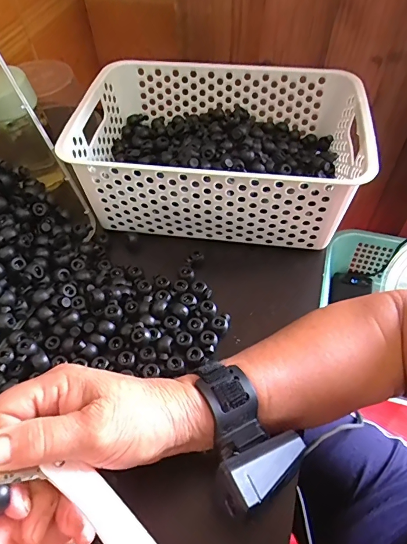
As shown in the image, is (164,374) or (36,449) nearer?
(36,449)

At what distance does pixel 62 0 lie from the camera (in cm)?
71.9

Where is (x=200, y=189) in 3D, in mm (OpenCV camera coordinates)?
(-3, -80, 382)

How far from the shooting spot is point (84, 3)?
76.7cm

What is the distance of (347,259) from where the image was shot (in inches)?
29.03

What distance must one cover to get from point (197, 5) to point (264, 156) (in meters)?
0.234

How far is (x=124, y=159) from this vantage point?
19.31 inches

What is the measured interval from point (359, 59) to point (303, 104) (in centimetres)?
16.7

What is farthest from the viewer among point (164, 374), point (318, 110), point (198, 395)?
point (318, 110)

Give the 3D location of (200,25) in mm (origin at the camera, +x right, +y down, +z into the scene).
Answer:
(-4, -335, 536)

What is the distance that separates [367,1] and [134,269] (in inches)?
18.88

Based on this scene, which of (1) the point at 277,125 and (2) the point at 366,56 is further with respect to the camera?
(2) the point at 366,56

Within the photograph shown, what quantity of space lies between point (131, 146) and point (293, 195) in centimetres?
24.3

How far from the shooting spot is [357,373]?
0.992 ft

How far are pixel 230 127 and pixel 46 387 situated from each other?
36.4cm

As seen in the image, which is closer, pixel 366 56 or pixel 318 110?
pixel 318 110

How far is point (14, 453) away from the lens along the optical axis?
0.683 feet

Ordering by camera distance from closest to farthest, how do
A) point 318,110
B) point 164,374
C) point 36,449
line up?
1. point 36,449
2. point 164,374
3. point 318,110

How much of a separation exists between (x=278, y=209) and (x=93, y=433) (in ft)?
0.883

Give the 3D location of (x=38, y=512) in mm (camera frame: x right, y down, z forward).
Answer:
(-93, 135, 222)

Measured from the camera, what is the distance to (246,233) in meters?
0.435

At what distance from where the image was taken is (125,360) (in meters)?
0.362

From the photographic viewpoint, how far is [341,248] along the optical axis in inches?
28.35
